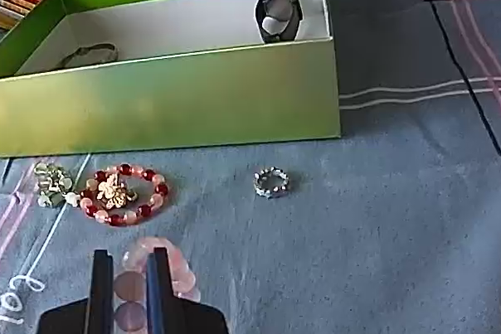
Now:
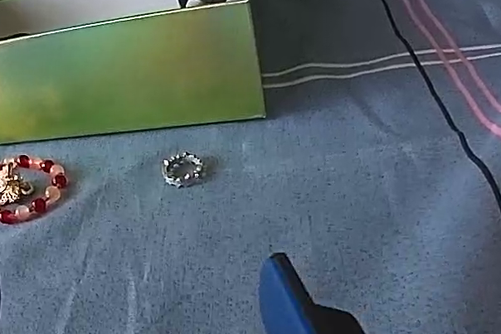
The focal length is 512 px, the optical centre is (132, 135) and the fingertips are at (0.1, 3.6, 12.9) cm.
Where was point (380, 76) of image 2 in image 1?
[438, 102]
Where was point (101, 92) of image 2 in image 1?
[194, 110]
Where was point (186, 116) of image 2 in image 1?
[271, 134]
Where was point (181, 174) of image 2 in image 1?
[270, 186]
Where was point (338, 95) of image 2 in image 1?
[403, 119]
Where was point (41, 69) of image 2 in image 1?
[139, 88]
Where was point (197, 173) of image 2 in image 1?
[284, 186]
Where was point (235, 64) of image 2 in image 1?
[315, 91]
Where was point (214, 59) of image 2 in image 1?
[297, 86]
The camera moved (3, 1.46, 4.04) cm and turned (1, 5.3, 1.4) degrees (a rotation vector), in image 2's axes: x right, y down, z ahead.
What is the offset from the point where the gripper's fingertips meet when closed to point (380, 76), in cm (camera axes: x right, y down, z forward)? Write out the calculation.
Match in image 1: (438, 102)
Lens distortion: large, but it has little effect on this depth
With the camera's turn undone = (438, 102) rotated by (-1, -5.3, -1.4) degrees = (376, 106)
Disparity in y = 106 - 76 = 30 px
Pixels from centre = 106 - 135 = -29 px
Depth = (focal length * move down - pixels from centre * move ahead) / disparity = (512 * 1.46 - (-29) * 4.04) / 30 = (747.52 - (-117.16)) / 30 = 864.68 / 30 = 28.8 cm
Right of the camera ≈ 15.3 cm
Down from the camera ≈ -3.6 cm
Offset = (right, down, depth) - fingertips = (15.3, -3.6, 28.8) - (0.1, 3.6, 12.9) = (15.2, -7.2, 15.9) cm
Is that point where the fingertips would close? no
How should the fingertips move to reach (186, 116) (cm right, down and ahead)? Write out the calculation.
Match in image 1: (271, 134)
Lens distortion: too large to triangulate
Estimated depth ≈ 29.3 cm
Right of the camera = (x - centre x) * depth / focal length = (186 - 132) * 29.3 / 512 = 3.1 cm
Down from the camera = (y - centre y) * depth / focal length = (116 - 135) * 29.3 / 512 = -1.1 cm
Offset = (right, down, depth) - fingertips = (3.1, -1.1, 29.3) - (0.1, 3.6, 12.9) = (3.0, -4.7, 16.4) cm
Is that point where the fingertips would close? no
